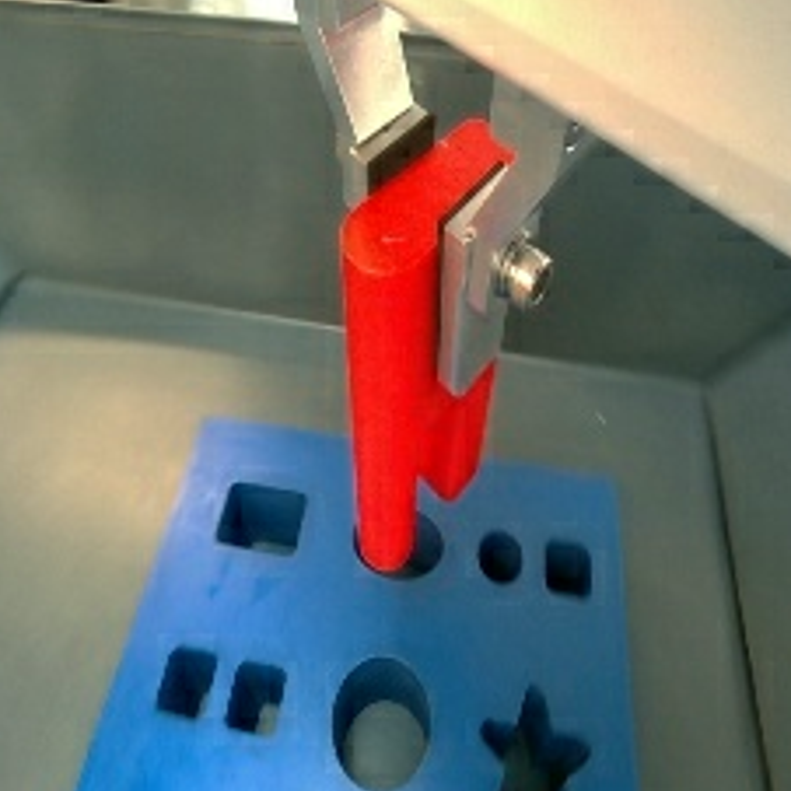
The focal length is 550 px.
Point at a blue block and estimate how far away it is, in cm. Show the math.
Location: (257, 603)
Edges: (127, 652), (624, 652)
Size in pixels = 624 - 127 = 497 px
True size ≈ 22.8 cm
Depth = focal length · true size / size in pixels = 550 · 22.8 / 497 = 25.2 cm
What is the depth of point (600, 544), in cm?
27.4
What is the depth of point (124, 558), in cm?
32.7
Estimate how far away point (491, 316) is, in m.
0.13
